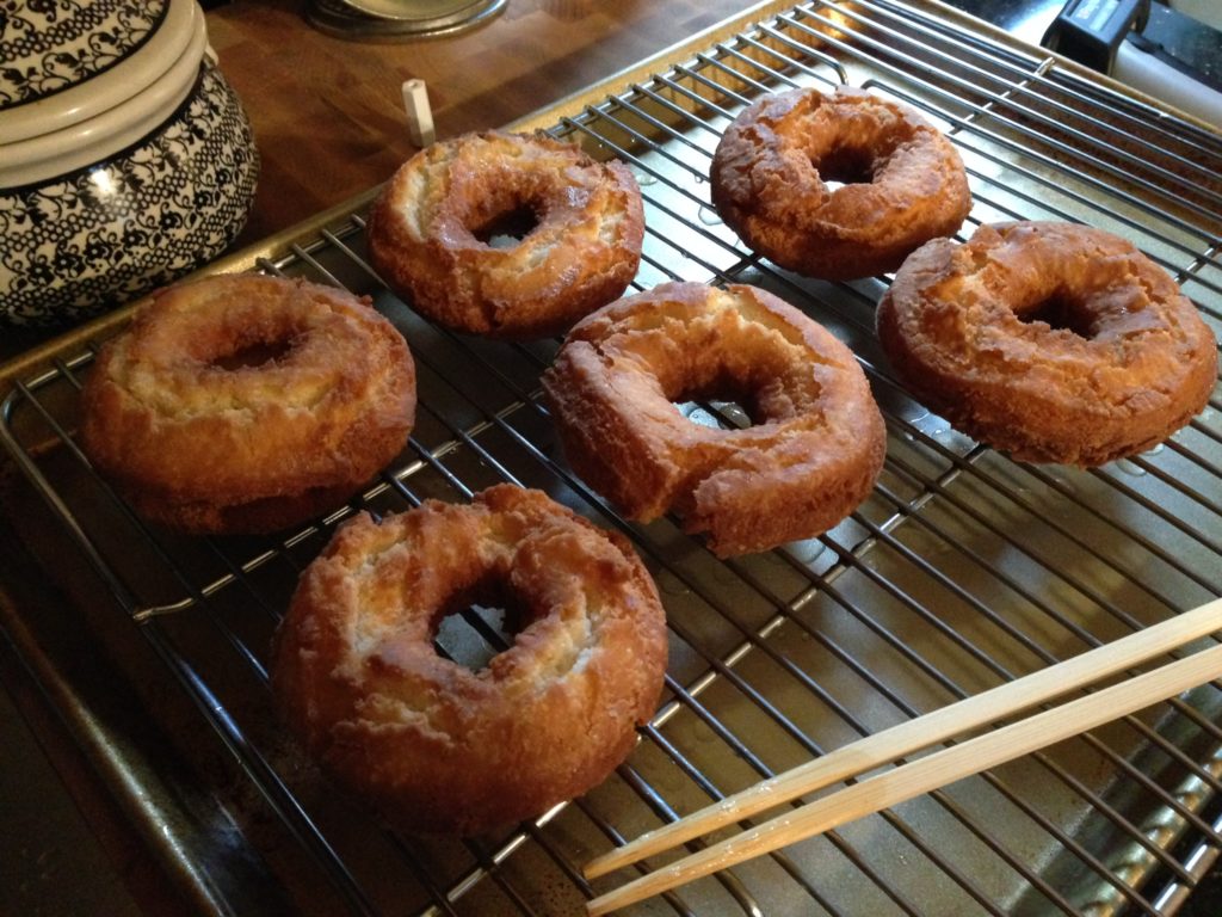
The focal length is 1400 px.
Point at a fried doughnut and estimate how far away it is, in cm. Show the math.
Pixel: (451, 706)
Opposite edges: (275, 691), (664, 628)
Size in pixels = sqrt((664 - 275)^2 + (691 - 628)^2) = 394 px
Real size: about 8.8 cm
Distance = focal length * real size / size in pixels = 1400 * 8.8 / 394 = 31.3 cm
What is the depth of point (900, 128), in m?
0.445
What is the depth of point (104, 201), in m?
0.377
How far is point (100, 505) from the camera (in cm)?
38.1
